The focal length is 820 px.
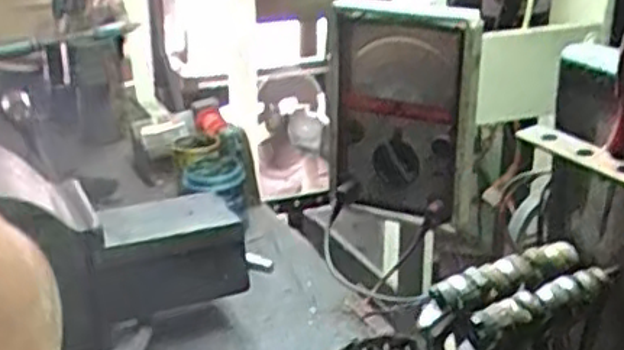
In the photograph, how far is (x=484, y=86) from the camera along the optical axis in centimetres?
108.6

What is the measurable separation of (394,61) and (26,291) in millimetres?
399

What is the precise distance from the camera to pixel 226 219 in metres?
0.97

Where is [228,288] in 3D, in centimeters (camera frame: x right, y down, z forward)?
(-10.5, 14.2, 102.6)

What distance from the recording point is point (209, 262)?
986mm

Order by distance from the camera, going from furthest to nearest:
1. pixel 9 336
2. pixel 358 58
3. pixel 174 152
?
pixel 174 152 → pixel 358 58 → pixel 9 336

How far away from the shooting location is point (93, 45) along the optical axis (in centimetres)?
142.4

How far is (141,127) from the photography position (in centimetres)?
155.1

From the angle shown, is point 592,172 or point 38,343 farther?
point 592,172

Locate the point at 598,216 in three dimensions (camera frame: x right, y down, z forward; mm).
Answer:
(192, 28, 543)

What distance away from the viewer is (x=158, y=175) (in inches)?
58.25

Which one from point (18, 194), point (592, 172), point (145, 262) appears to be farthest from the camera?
point (145, 262)

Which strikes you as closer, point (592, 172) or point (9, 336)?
point (9, 336)

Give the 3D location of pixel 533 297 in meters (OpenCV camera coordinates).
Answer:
(0.142, 0.078, 0.522)

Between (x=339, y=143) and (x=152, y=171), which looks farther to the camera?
(x=152, y=171)

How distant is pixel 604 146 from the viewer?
510 millimetres

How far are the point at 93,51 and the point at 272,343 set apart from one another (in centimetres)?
69.9

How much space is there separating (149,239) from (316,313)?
0.868 ft

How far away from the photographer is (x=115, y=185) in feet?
5.05

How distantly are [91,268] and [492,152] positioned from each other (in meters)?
0.49

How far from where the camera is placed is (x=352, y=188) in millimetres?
713

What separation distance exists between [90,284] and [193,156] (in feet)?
1.46

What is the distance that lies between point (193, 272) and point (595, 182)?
0.57m
